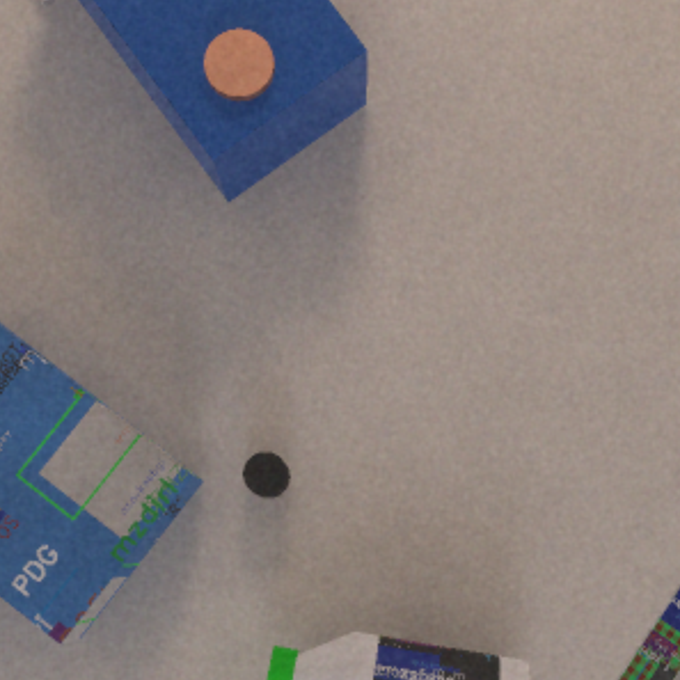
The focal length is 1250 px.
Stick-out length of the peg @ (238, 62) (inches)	0.3
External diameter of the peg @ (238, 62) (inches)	1.4
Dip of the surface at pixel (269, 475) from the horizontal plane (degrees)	1
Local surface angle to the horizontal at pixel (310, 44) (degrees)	0
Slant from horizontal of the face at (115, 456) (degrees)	0
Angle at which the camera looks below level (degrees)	80
